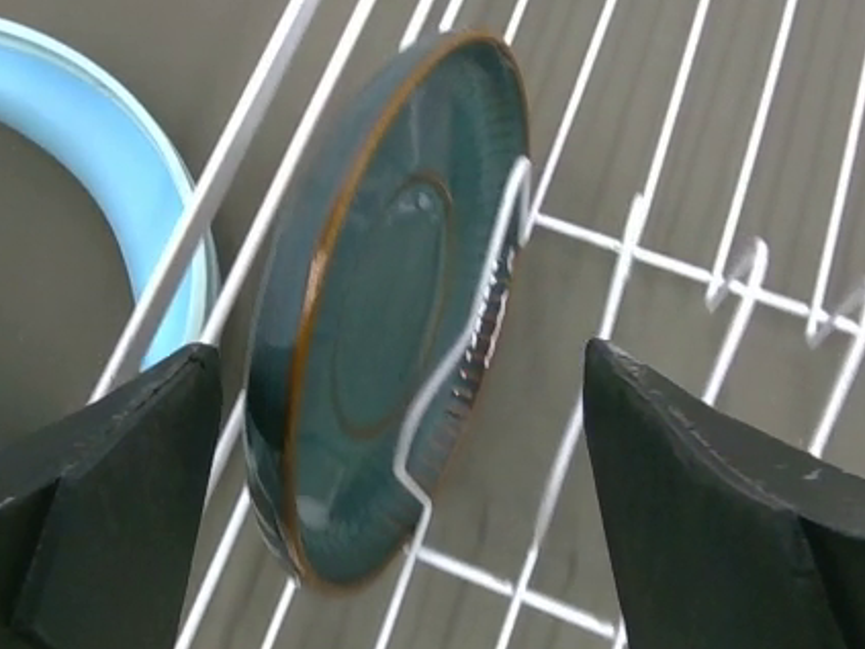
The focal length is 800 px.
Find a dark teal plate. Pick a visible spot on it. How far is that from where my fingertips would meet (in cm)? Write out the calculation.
Where the fingertips would meet: pixel (397, 362), depth ≈ 14.9 cm
Dark teal plate: pixel (375, 279), depth ≈ 18.8 cm
Forward = object depth - fingertip depth = 18.8 - 14.9 = 3.9 cm
Right of the fingertips ≈ -0.5 cm
Down from the fingertips ≈ -1.4 cm
Distance = √(forward² + right² + down²) = √(3.9² + (-0.5)² + (-1.4)²) = 4.2 cm
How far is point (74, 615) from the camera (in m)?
0.085
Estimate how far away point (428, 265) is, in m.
0.209
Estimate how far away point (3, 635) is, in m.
0.070
